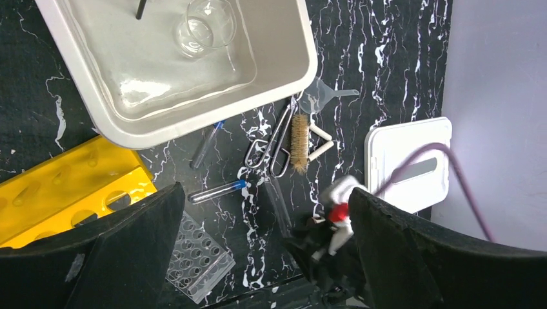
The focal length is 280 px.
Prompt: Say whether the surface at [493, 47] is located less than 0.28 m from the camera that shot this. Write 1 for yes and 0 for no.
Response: 0

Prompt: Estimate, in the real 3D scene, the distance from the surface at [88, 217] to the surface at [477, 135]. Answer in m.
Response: About 0.770 m.

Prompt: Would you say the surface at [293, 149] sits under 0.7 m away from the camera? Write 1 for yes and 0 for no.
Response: 1

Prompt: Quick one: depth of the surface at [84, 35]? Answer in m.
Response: I'd estimate 0.302 m.

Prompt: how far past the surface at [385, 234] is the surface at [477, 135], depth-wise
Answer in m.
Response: Roughly 0.544 m.

